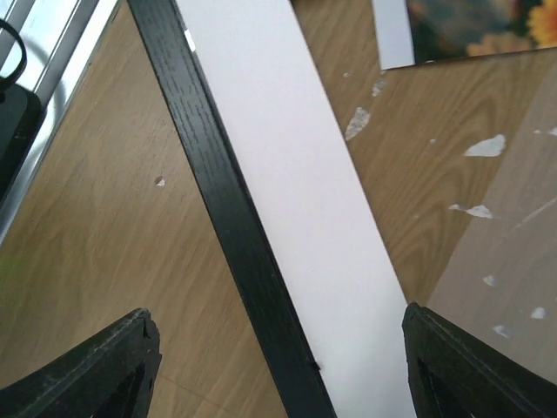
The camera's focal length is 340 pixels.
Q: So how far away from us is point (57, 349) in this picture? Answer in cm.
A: About 17.6 cm.
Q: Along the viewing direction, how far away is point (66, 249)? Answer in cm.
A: About 17.7 cm.
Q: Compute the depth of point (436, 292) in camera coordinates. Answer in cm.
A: About 17.7 cm.
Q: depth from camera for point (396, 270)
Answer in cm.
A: About 17.7 cm.
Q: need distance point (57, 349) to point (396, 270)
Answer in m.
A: About 0.182 m.
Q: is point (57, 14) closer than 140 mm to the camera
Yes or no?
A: No.
